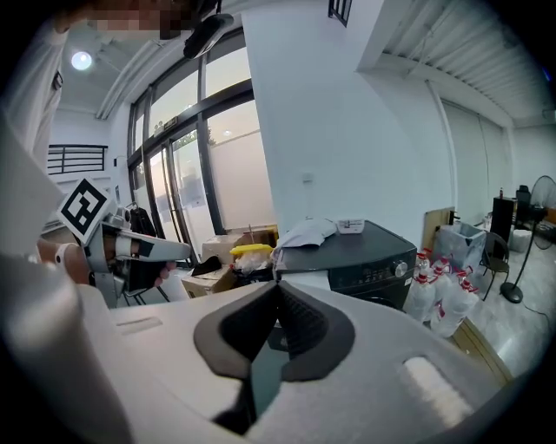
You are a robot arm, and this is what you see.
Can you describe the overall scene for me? This is a wide fisheye view of a bright indoor room with white walls and tall dark-framed windows and a door on the left. A dark front-loading machine stands against the wall, with cardboard boxes on one side and clear plastic bottles on the other. Black gripper jaws are in the foreground, and a standing fan is at the far right.
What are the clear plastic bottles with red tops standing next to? The dark washing machine
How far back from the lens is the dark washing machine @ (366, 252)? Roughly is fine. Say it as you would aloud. Forty-five centimetres.
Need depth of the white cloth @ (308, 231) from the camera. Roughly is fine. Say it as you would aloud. Sixty-three centimetres.
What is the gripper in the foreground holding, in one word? Nothing
